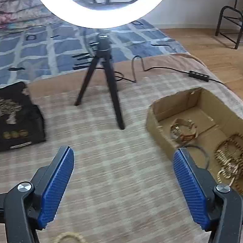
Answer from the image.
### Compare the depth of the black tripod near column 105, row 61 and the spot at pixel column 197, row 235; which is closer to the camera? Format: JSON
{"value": "spot at pixel column 197, row 235"}

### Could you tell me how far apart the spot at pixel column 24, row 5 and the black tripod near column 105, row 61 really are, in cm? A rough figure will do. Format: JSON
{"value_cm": 84}

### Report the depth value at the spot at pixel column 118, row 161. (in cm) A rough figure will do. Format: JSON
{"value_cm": 36}

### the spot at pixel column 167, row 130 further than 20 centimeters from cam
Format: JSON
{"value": true}

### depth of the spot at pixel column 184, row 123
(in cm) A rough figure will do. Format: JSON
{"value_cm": 41}

